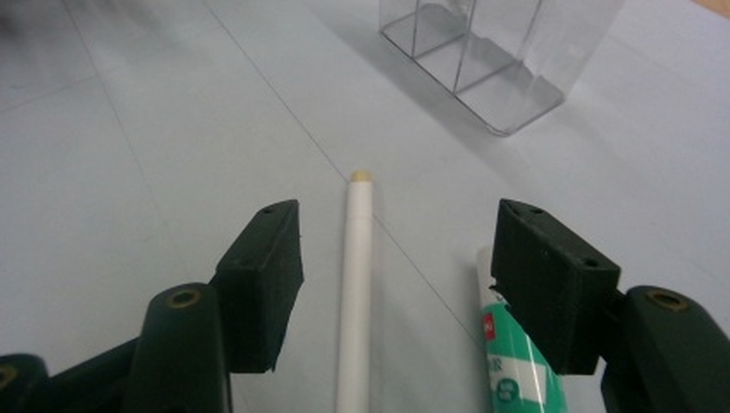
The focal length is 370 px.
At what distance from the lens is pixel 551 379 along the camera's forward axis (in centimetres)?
12.9

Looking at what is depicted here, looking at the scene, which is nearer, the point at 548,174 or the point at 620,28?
the point at 548,174

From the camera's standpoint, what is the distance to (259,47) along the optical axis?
263 mm

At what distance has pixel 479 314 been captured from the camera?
165 mm

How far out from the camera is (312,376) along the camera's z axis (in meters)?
0.154

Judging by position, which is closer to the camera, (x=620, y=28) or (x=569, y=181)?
(x=569, y=181)

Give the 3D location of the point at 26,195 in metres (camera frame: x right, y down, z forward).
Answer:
(-0.186, -0.007, 0.205)

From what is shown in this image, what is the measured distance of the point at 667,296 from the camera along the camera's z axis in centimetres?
6.6

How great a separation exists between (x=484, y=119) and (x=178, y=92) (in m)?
0.195

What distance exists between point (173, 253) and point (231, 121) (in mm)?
88

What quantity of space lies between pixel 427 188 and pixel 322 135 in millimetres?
70

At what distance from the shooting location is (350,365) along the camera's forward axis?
0.481 feet

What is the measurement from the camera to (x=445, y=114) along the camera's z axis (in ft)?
0.740

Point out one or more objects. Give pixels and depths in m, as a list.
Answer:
- white stick [357,293]: 0.161 m
- green-white tube [507,369]: 0.133 m

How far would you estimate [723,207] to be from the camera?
0.188 meters

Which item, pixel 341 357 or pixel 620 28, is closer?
pixel 341 357

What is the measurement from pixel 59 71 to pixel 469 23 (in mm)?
271

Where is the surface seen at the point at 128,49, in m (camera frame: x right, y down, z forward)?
(-0.169, -0.114, 0.266)
